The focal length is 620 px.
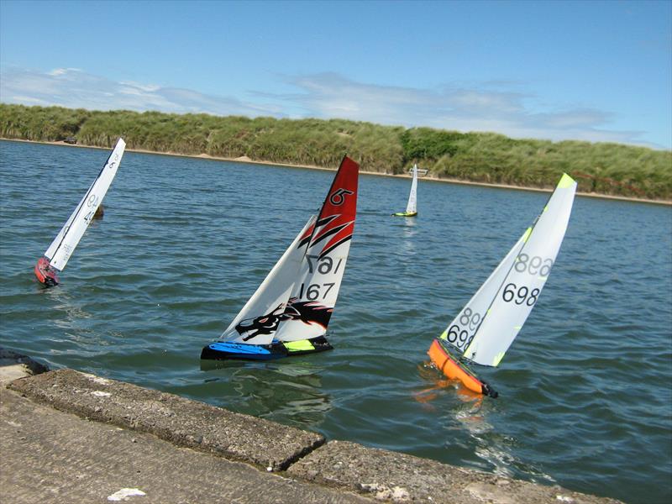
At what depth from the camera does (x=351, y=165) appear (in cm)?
955

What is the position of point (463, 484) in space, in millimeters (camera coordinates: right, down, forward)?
(854, 1558, 4168)

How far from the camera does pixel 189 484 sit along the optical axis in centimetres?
376

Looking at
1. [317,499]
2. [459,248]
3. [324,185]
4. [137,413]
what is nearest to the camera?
[317,499]

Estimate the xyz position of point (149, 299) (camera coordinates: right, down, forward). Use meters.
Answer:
(-3.90, 0.99, 13.02)

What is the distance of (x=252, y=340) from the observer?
9969mm

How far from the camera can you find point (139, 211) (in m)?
26.6

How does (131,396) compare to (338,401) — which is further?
(338,401)

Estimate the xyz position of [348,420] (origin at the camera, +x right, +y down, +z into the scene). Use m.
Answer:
(0.16, 2.24, 8.27)

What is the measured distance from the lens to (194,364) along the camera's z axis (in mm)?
9602

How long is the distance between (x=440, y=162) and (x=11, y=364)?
74.6m

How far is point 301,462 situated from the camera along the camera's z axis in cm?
425

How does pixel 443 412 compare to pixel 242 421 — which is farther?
pixel 443 412

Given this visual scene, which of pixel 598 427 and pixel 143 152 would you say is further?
pixel 143 152

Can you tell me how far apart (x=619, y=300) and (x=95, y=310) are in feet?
47.9

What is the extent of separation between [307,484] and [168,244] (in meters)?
16.5

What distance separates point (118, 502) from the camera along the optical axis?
3.49 meters

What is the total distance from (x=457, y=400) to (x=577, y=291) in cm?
1105

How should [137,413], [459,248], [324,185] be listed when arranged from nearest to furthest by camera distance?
[137,413] < [459,248] < [324,185]

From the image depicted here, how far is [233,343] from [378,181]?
56.8m

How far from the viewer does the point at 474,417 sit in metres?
8.88

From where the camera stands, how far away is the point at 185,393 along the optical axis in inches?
335

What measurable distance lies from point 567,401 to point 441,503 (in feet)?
23.0
